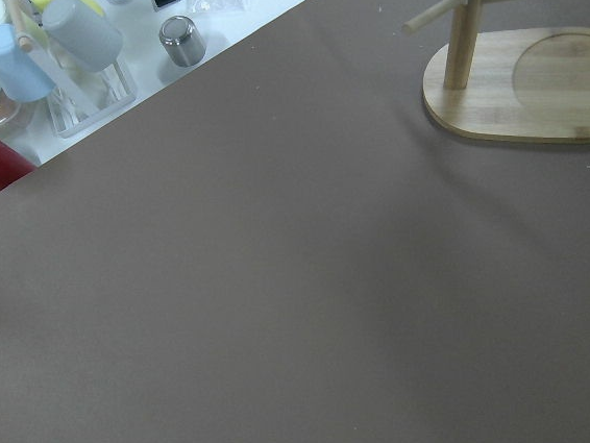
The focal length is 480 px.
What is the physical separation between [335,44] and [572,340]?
0.406 m

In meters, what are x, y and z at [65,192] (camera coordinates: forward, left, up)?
(0.584, 0.277, 0.035)

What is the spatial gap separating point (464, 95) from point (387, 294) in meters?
0.229

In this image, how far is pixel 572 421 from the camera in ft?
1.293

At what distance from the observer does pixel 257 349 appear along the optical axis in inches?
18.37

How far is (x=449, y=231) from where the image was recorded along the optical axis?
0.473m

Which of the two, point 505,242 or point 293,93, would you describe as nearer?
point 505,242

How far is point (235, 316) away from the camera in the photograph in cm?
48.4

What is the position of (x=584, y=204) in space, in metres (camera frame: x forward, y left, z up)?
(0.457, -0.273, 0.016)

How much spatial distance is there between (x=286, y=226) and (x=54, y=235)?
27.6 cm

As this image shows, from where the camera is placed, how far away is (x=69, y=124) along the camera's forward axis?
748mm

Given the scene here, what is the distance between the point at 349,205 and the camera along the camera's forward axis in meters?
0.504

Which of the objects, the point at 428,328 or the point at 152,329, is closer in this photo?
the point at 428,328

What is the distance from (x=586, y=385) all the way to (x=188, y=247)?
393 millimetres

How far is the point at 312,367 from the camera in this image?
451 mm

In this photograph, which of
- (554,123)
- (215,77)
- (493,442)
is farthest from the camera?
(215,77)

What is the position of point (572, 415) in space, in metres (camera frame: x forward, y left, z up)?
(0.396, -0.228, -0.159)

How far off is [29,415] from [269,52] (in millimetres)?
483

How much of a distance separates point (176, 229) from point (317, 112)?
0.678ft

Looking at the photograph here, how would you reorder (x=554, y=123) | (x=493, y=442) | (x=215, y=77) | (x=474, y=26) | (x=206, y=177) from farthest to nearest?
1. (x=215, y=77)
2. (x=206, y=177)
3. (x=554, y=123)
4. (x=474, y=26)
5. (x=493, y=442)

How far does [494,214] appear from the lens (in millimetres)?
470

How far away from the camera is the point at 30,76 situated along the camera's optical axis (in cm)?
65.3

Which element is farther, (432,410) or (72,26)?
(72,26)
